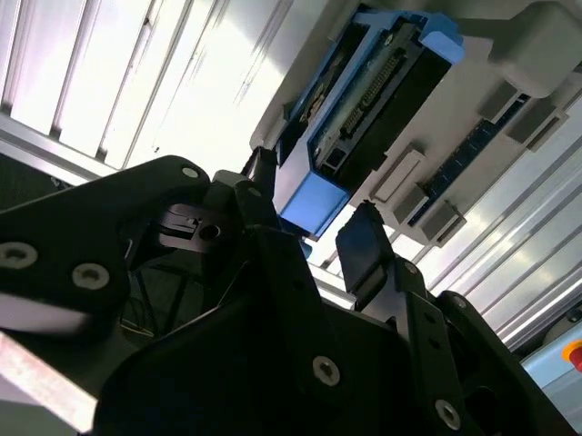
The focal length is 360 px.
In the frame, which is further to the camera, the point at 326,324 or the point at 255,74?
the point at 255,74

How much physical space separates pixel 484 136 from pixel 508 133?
34 millimetres

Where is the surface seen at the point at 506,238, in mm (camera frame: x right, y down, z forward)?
(226, 23, 372)

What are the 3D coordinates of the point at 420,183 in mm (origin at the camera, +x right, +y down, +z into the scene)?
(119, -30, 328)

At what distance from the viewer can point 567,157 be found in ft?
1.075

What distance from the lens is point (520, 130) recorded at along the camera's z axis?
0.295m

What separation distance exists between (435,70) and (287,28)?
16.8 centimetres

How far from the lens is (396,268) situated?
0.116 metres

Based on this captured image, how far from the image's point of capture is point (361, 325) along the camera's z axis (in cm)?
8.9

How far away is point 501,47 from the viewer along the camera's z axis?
0.500 feet

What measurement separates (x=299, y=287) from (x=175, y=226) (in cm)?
4.1

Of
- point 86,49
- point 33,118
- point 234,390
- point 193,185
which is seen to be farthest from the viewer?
point 33,118

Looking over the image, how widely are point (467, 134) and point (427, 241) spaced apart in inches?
4.34

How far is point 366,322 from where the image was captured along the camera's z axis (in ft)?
0.298

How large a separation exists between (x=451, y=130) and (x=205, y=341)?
29.8 cm

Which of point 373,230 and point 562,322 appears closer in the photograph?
point 373,230

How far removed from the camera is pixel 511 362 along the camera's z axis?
96mm

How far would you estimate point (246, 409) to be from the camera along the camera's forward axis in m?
0.060

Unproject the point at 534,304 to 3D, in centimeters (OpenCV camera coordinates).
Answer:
(28.7, 10.4, 41.8)

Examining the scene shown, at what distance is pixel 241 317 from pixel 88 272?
3.1 cm

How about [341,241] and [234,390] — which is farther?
[341,241]

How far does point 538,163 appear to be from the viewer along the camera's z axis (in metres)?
0.330

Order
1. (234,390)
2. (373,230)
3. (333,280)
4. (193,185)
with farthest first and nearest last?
(333,280) → (373,230) → (193,185) → (234,390)
